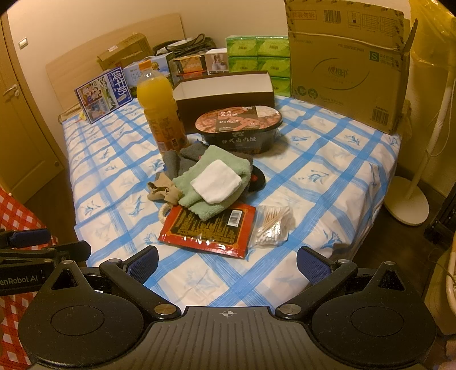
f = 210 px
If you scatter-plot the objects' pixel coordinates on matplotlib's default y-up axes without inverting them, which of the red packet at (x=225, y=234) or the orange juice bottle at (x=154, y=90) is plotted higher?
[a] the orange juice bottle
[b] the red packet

b

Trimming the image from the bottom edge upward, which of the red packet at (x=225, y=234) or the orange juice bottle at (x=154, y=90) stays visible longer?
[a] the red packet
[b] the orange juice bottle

b

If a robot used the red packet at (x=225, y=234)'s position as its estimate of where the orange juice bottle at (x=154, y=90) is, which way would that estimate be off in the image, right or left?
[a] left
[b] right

b

